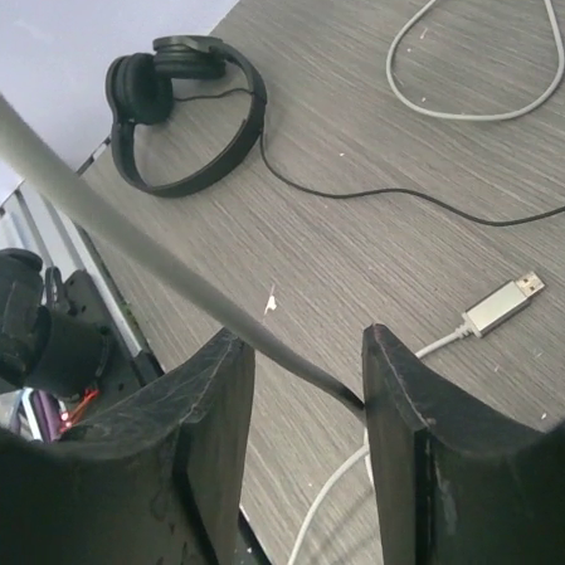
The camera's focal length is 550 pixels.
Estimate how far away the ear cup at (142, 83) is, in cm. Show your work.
Real size ≈ 6.3 cm
Edges: (138, 55), (148, 123)
Size in pixels = sqrt((148 - 138)^2 + (123 - 55)^2) = 69 px
Distance = focal length * real size / size in pixels = 550 * 6.3 / 69 = 50.2 cm
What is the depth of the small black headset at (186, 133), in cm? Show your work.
Real size ≈ 14.7 cm
Edges: (186, 37), (186, 195)
Size in pixels = 195 - 37 = 158 px
Distance = focal length * real size / size in pixels = 550 * 14.7 / 158 = 51.2 cm
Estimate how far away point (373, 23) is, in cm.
46.7
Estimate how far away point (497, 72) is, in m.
0.38
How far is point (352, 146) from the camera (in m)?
0.42
